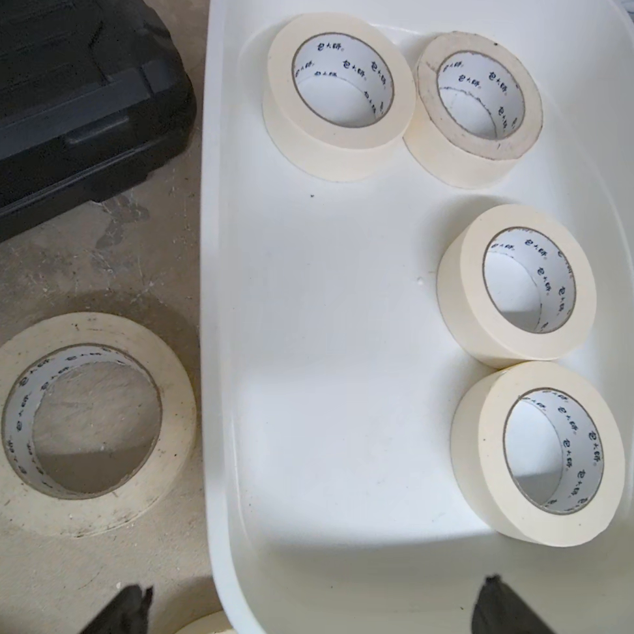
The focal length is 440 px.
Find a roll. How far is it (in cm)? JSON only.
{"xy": [341, 99], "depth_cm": 36.8}
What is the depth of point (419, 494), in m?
0.307
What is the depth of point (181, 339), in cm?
29.7
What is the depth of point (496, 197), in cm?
38.4
